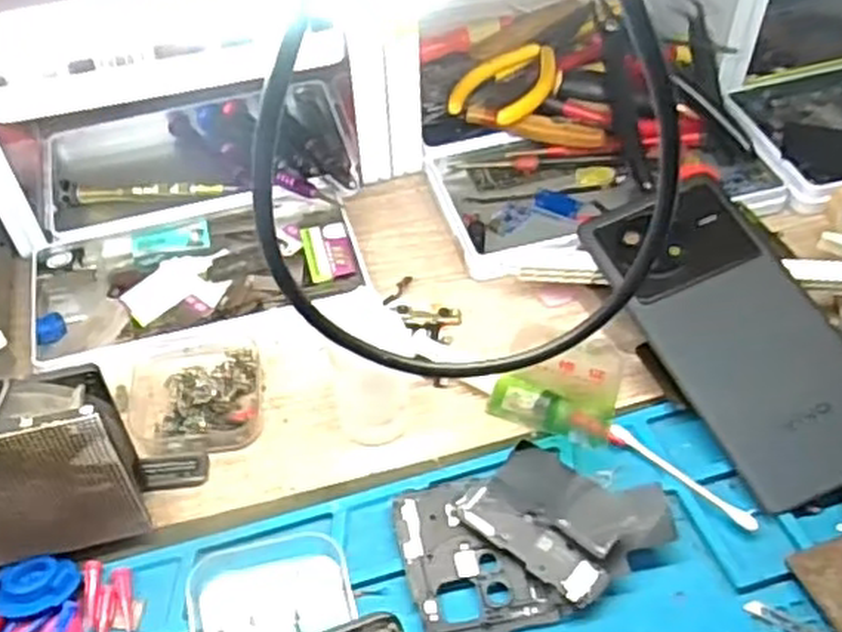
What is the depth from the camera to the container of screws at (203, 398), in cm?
40.3
